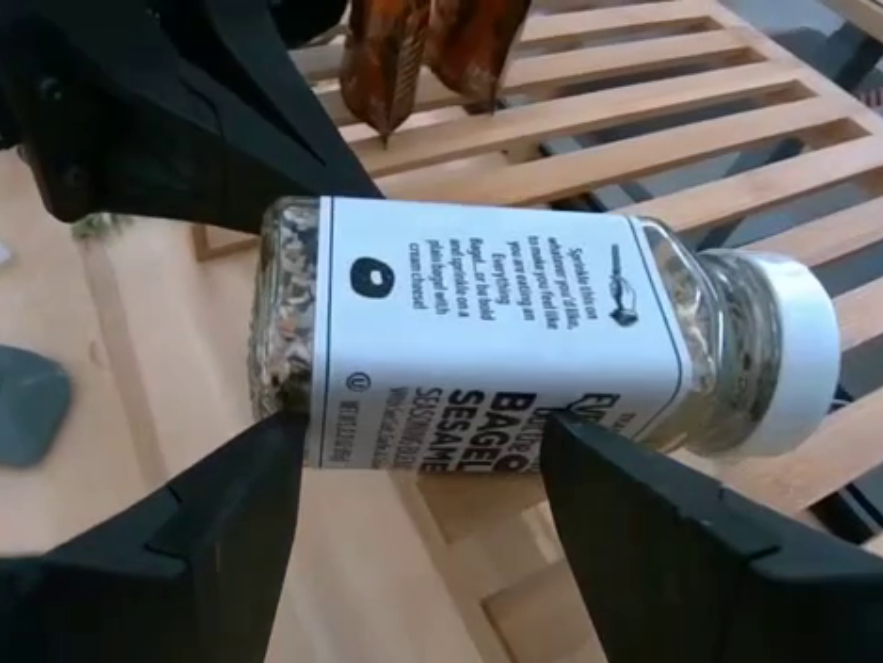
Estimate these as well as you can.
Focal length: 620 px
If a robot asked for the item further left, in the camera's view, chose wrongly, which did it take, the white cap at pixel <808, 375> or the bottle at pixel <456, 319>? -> the white cap
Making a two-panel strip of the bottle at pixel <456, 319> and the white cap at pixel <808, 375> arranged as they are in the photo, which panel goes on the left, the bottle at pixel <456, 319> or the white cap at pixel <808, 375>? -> the bottle
